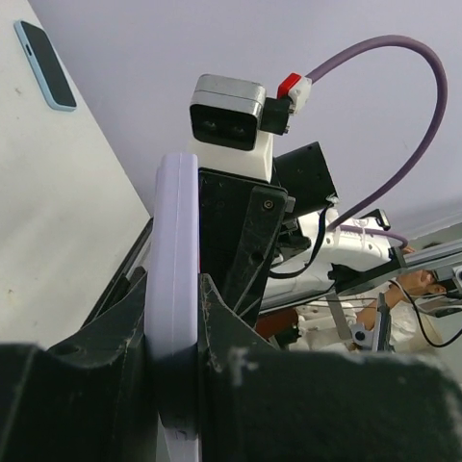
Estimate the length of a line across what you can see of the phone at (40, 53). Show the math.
Physical size ≈ 15.6 cm
Edges: (27, 22), (64, 109)
Size in the image = √((64 - 27)² + (109 - 22)²) = 95 px
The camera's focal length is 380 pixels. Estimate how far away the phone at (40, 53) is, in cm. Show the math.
Distance from the camera = focal length · physical size / size in the image = 380 · 15.6 / 95 = 62.4 cm
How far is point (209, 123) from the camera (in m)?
0.234
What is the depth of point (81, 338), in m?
0.082
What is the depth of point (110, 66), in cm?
75.0
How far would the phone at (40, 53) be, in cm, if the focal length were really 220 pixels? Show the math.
Distance from the camera = focal length · physical size / size in the image = 220 · 15.6 / 95 = 36.1 cm
